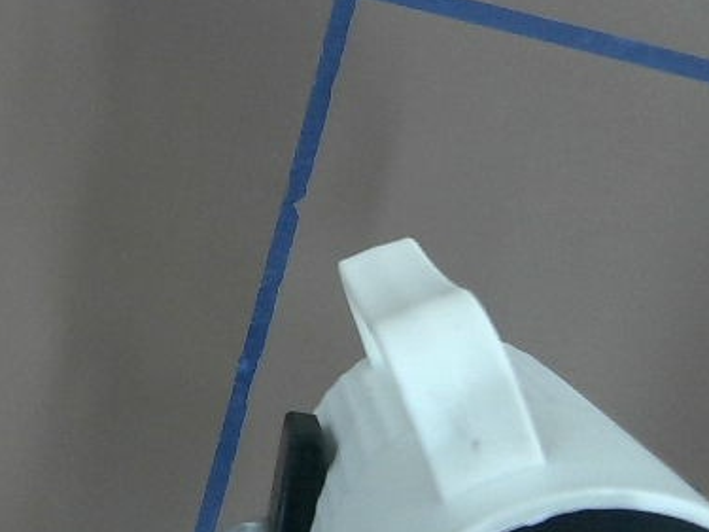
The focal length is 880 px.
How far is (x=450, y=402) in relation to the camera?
17.0 centimetres

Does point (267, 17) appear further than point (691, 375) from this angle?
No

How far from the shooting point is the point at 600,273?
0.424m

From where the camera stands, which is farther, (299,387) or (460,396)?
(299,387)

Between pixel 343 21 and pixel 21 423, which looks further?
pixel 21 423

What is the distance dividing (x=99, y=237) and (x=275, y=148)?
92 mm

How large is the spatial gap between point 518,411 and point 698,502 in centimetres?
3.8

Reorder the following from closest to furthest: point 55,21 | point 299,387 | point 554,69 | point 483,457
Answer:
point 483,457
point 55,21
point 554,69
point 299,387

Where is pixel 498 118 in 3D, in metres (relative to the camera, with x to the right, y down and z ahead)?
(0.065, -0.067, 0.402)

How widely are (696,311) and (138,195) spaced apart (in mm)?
266

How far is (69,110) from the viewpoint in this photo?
38.4 centimetres

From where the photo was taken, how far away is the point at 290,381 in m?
0.424

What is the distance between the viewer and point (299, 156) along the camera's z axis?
39.9cm

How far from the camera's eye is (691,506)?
173mm

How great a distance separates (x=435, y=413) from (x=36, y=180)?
0.921 feet

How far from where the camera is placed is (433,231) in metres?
0.413

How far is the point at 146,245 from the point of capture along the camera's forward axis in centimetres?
40.2

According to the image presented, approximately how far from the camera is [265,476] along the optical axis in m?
0.435

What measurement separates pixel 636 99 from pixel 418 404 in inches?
11.05

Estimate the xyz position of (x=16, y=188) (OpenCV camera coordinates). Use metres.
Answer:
(-0.155, -0.035, 0.391)

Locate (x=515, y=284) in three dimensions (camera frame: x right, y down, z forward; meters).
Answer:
(0.075, 0.008, 0.422)

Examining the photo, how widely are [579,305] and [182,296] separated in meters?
0.186

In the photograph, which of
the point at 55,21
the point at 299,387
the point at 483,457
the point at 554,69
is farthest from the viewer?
the point at 299,387
